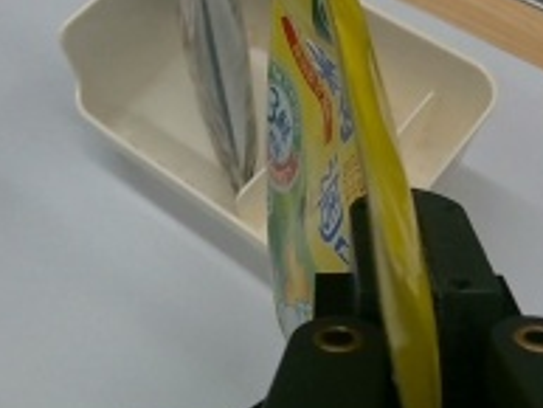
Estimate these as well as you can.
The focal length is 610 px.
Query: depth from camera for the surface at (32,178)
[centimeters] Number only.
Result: 43
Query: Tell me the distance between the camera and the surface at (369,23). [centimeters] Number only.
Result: 36
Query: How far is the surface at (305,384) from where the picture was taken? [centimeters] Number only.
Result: 7
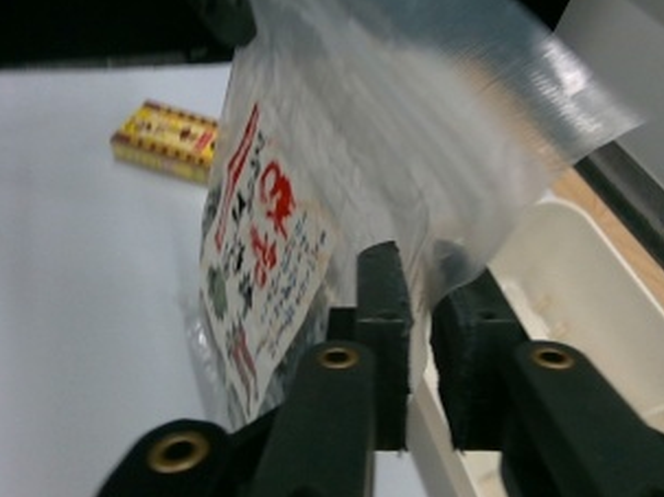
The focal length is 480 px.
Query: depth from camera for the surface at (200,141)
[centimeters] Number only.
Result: 42
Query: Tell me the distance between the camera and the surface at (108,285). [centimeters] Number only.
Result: 35
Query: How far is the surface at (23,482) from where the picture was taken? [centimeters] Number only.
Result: 27
